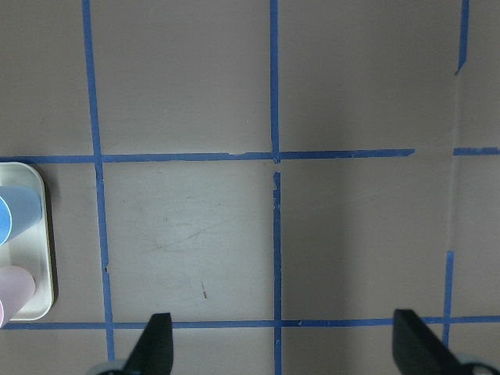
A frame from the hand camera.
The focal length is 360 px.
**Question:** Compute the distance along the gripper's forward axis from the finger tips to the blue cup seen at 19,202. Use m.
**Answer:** 0.282 m

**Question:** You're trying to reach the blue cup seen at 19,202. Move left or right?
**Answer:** left

